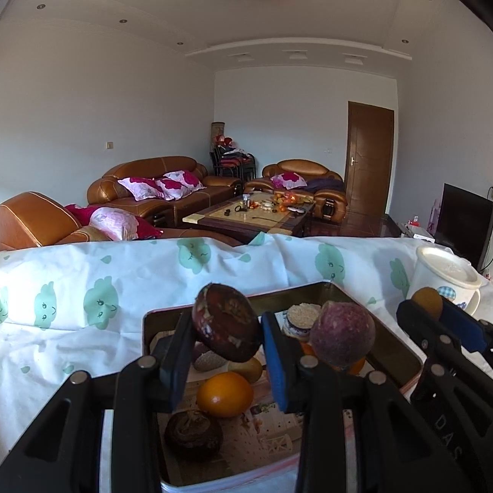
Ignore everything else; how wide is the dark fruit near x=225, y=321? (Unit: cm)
3.7
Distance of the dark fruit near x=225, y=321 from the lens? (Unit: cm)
10.3
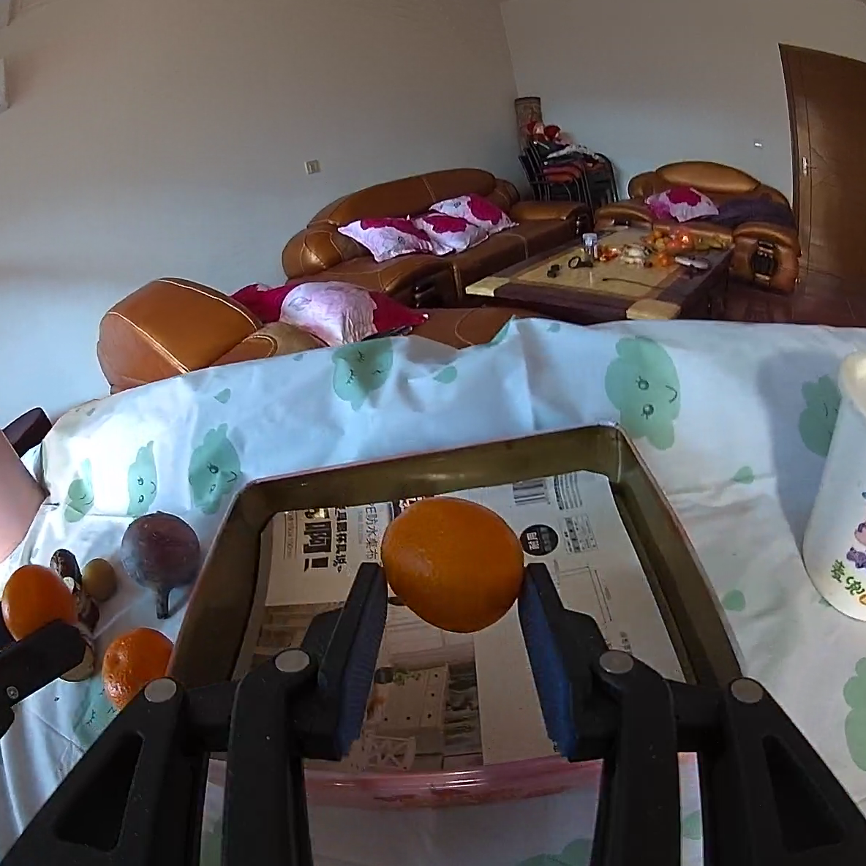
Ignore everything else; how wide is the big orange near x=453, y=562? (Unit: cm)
3.7
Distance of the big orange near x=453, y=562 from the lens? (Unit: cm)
10.7
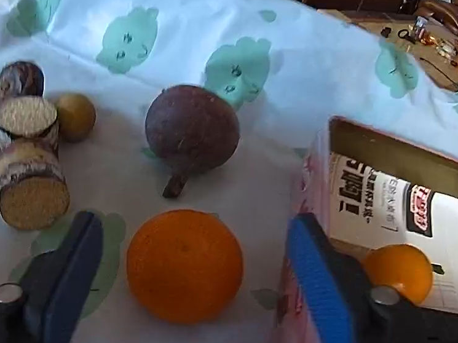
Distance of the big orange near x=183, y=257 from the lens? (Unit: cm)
13.3
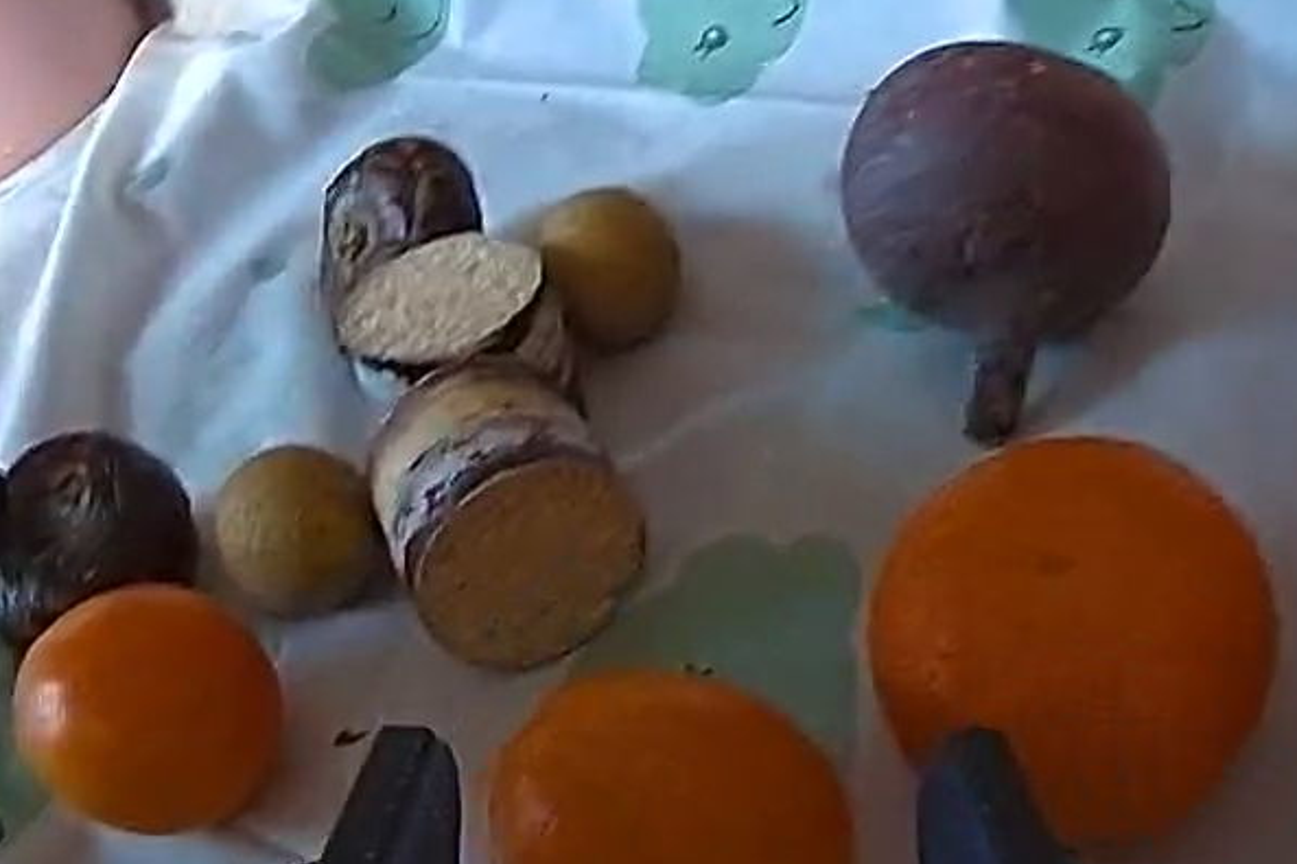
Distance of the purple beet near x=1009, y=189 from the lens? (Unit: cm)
18.4
